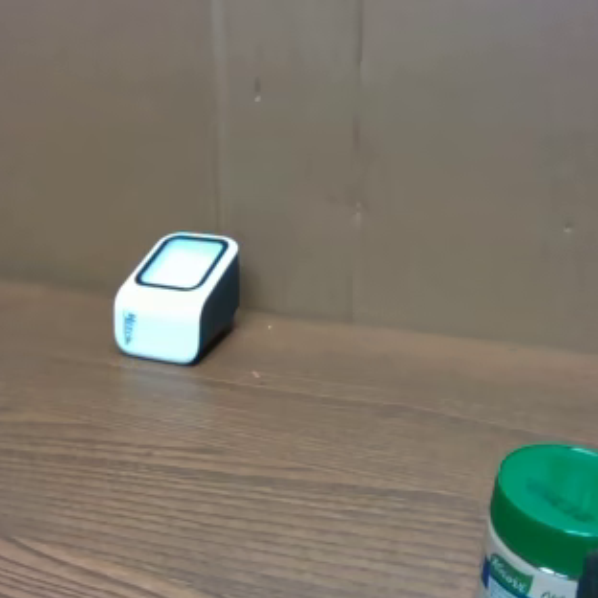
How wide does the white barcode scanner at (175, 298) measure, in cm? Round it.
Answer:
Around 12 cm, I'd say.
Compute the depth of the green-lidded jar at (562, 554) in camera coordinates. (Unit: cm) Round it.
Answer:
Roughly 25 cm from the viewpoint.
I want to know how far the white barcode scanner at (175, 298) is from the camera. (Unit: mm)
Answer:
Its depth is about 550 mm.
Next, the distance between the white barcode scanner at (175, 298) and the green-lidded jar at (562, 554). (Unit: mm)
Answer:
My estimate is 387 mm.
